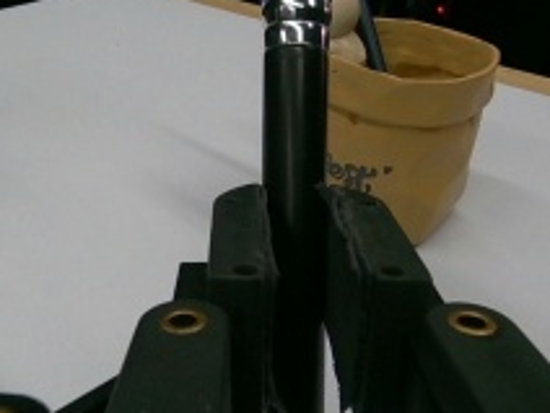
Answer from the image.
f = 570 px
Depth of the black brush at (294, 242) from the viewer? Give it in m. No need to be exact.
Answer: 0.09
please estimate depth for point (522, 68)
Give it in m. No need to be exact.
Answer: 1.68
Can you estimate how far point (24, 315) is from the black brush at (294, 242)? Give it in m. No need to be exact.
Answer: 0.15
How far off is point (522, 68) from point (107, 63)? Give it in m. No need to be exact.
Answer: 1.54
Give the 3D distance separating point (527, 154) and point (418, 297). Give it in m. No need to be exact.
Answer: 0.28
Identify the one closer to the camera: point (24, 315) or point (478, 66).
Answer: point (24, 315)
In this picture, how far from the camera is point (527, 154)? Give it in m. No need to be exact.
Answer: 0.32
